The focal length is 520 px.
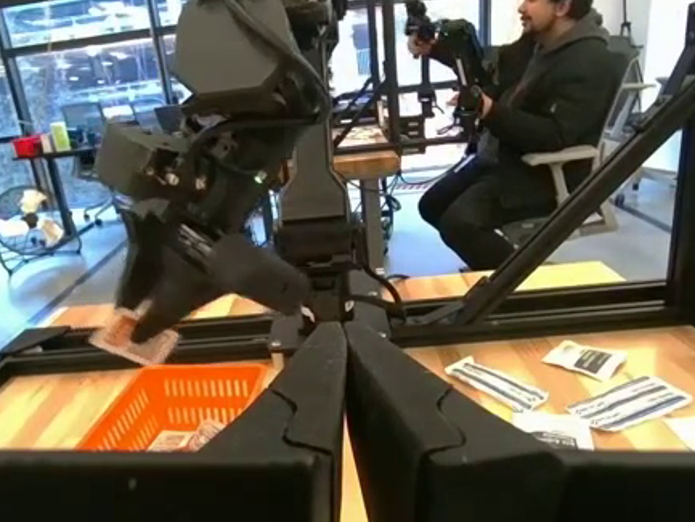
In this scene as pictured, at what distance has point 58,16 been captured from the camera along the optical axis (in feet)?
13.033

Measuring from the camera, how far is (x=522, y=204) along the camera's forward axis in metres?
1.828

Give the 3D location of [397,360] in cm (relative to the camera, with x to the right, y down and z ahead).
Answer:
(0.8, 1.6, 8.6)

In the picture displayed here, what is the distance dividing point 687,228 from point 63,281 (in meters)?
3.636

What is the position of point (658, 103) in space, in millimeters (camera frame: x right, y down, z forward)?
(279, -142, 494)

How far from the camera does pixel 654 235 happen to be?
3021 mm

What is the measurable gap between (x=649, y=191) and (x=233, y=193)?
4151 millimetres

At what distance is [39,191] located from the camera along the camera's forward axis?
4074 millimetres

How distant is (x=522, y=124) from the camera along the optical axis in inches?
67.08

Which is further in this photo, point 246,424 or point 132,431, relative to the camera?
point 132,431

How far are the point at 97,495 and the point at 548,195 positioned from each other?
192.2 centimetres

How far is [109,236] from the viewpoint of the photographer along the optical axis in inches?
166.71

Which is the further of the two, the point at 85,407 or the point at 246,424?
the point at 85,407

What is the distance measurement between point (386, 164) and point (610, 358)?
1353 mm

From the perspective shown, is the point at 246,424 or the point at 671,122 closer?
the point at 246,424

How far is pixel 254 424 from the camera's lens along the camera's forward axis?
6.3cm

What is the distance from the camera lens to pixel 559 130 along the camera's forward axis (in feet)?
5.547

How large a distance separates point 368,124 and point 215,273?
206.4 cm

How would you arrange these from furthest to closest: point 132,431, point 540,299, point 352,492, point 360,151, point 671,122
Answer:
point 360,151 → point 540,299 → point 671,122 → point 132,431 → point 352,492

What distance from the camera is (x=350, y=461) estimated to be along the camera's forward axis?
1.323 feet

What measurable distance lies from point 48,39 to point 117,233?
5.515 feet

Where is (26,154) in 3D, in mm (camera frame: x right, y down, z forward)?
(-2684, -887, 4080)

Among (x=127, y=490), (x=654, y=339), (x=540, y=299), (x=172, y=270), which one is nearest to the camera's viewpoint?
(x=127, y=490)
